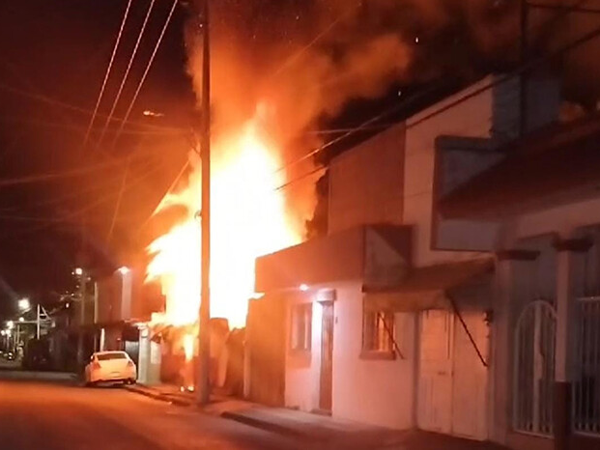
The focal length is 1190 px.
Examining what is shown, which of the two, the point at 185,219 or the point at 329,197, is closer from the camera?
the point at 329,197

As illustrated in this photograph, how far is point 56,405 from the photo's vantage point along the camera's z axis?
29.4 metres

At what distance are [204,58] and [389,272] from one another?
9.80 m

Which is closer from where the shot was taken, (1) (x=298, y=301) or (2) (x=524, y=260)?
(2) (x=524, y=260)

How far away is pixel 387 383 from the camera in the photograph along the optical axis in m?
21.6

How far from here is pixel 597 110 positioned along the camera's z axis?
16.7 metres

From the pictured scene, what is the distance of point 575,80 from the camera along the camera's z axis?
21.5 metres

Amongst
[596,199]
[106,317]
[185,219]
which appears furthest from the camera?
[106,317]

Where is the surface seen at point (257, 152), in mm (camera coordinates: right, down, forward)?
(-1264, -2169, 35463)

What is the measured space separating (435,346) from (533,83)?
4.68 metres

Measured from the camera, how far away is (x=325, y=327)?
85.6ft

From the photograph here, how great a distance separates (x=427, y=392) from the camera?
65.8 ft

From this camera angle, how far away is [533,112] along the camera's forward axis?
18644 millimetres

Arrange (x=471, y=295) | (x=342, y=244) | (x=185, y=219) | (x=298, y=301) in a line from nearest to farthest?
(x=471, y=295) → (x=342, y=244) → (x=298, y=301) → (x=185, y=219)

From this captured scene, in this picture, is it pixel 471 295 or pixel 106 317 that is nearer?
pixel 471 295

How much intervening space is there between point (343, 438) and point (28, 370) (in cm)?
5652

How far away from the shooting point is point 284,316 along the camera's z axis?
95.9 feet

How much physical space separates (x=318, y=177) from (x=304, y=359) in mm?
8113

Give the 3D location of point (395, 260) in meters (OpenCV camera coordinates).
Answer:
(1.69, 0.62, 21.13)

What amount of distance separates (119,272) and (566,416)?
47.6 metres

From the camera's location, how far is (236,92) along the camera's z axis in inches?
1406

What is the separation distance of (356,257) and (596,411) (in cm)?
681

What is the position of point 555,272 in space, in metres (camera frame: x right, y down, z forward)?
(3.74, 0.70, 17.54)
